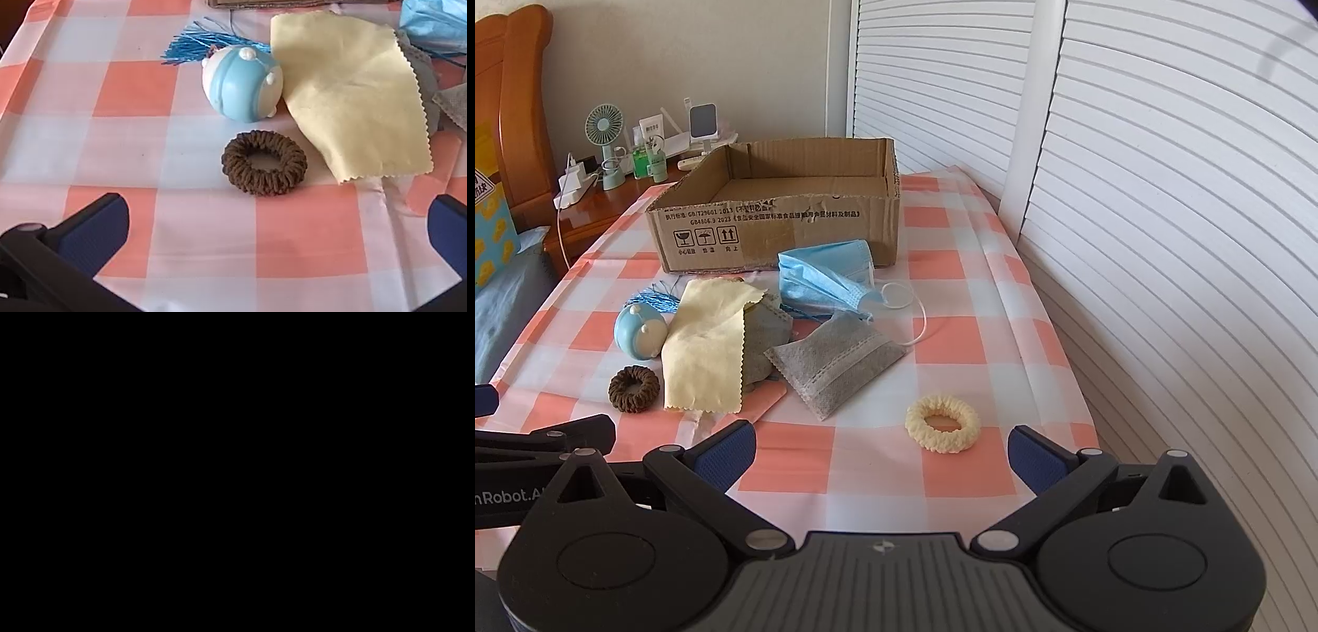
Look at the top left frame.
Q1. Set the gripper width for the blue round toy at (243, 82): how wide is it?
(A) 4.6 centimeters (B) 3.0 centimeters
A1. A

Q2. Report the depth value at the blue round toy at (243, 82).
(A) 15.6 centimeters (B) 25.5 centimeters
A2. B

Q3. Work out whether the yellow cloth at (351, 95) or the blue tassel at (192, 45) is the more distant one.
(A) the yellow cloth (B) the blue tassel
A3. B

